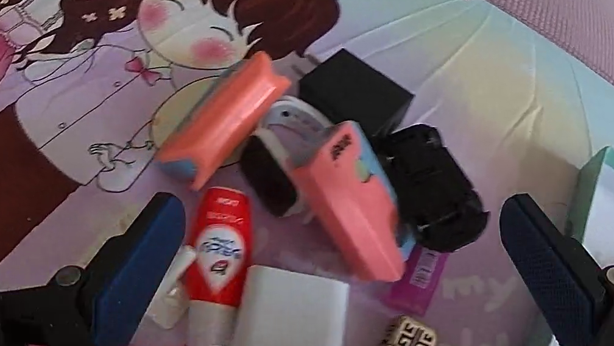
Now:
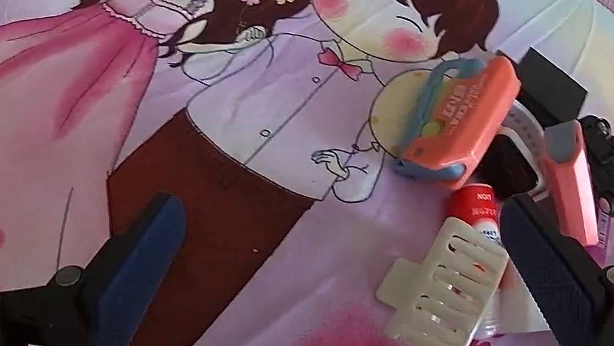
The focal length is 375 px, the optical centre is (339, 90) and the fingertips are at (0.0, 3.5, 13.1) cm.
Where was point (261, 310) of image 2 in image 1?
[20, 268]
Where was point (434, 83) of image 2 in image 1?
[212, 87]
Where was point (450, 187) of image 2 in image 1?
[191, 186]
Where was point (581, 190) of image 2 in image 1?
[343, 206]
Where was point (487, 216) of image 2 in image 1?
[225, 222]
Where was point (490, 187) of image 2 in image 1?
[241, 193]
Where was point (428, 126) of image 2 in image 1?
[182, 125]
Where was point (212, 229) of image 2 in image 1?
[6, 197]
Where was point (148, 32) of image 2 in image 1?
[11, 44]
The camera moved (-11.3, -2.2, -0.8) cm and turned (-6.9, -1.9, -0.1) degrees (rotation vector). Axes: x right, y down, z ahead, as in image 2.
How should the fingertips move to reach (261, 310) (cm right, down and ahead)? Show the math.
Same point in image 1: (20, 268)
Lens distortion: too large to triangulate
Estimated depth ~ 13.5 cm
Right of the camera ~ -3.3 cm
Down from the camera ~ 9.2 cm
From the fingertips = (right, down, depth) - fingertips = (-3.3, 9.2, 13.5) - (0.0, 3.5, 13.1) = (-3.3, 5.7, 0.4) cm
Between the fingers? no
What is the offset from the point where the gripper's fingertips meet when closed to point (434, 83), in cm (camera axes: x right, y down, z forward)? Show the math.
Same point in image 1: (212, 87)
Lens distortion: small
With the camera's turn undone = (212, 87) rotated by (6.9, 1.9, 0.1) degrees = (225, 42)
Disparity in x = 225 - 434 = -209 px
Pixels from centre = 225 - 339 = -114 px
Depth = (focal length * move right - pixels from centre * move ahead) / disparity = (375 * (-11.3) - (-114) * (-0.8)) / (-209) = (-4237.5 - 91.2) / (-209) = -4328.7 / (-209) = 20.7 cm
Right of the camera = (x - centre x) * depth / focal length = (434 - 339) * 20.7 / 375 = 5.2 cm
Down from the camera = (y - centre y) * depth / focal length = (83 - 90) * 20.7 / 375 = -0.4 cm
From the fingertips = (right, down, depth) - fingertips = (5.2, -0.4, 20.7) - (0.0, 3.5, 13.1) = (5.2, -3.9, 7.6) cm
Between the fingers? no
